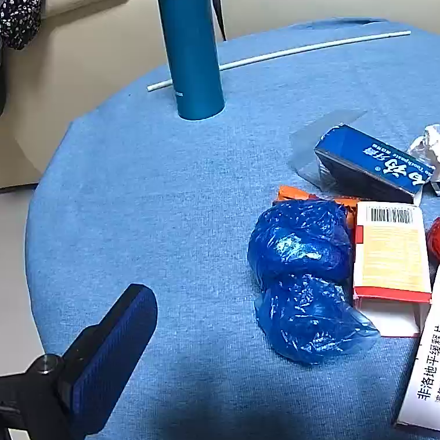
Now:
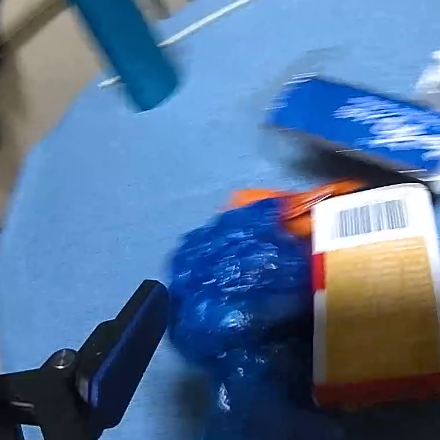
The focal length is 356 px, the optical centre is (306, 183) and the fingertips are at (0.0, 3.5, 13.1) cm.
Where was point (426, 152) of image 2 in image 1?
[414, 181]
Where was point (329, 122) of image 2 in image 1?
[359, 154]
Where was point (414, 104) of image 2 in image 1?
[406, 154]
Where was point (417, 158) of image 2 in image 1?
[409, 184]
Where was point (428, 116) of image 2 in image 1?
[415, 162]
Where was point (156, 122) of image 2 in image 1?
[204, 130]
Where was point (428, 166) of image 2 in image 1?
[411, 188]
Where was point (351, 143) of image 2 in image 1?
[372, 169]
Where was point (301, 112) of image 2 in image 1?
[339, 144]
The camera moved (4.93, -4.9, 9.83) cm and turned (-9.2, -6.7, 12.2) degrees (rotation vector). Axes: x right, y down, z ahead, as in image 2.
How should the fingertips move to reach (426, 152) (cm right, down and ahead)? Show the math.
In image 1: (414, 181)
Lens distortion: small
Without the rotation = (414, 181) rotated by (9.2, 6.7, -12.2) degrees = (454, 93)
Disparity in y = 93 - 152 = -59 px
Pixels from centre = 93 - 183 = -90 px
Depth = (focal length * move down - pixels from centre * move ahead) / disparity = (356 * (-4.9) - (-90) * 9.83) / (-59) = (-1744.4 - (-884.7)) / (-59) = -859.7 / (-59) = 14.6 cm
Right of the camera ≈ 5.1 cm
Down from the camera ≈ -1.3 cm
Offset = (right, down, depth) - fingertips = (5.1, -1.3, 14.6) - (0.0, 3.5, 13.1) = (5.1, -4.8, 1.5) cm
Would the fingertips close on that exact spot? no
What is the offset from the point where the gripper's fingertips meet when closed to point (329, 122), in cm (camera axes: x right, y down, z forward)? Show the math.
In image 1: (359, 154)
Lens distortion: small
Without the rotation = (359, 154) rotated by (9.2, 6.7, -12.2) degrees = (390, 78)
Disparity in x = 390 - 329 = 61 px
Pixels from centre = 390 - 306 = 84 px
Depth = (focal length * move right - pixels from centre * move ahead) / disparity = (356 * 4.93 - 84 * 9.83) / 61 = (1755.08 - 825.72) / 61 = 929.36 / 61 = 15.2 cm
Right of the camera = (x - centre x) * depth / focal length = (329 - 306) * 15.2 / 356 = 1.0 cm
Down from the camera = (y - centre y) * depth / focal length = (122 - 183) * 15.2 / 356 = -2.6 cm
Offset = (right, down, depth) - fingertips = (1.0, -2.6, 15.2) - (0.0, 3.5, 13.1) = (1.0, -6.1, 2.1) cm
Would the fingertips close on that exact spot? no
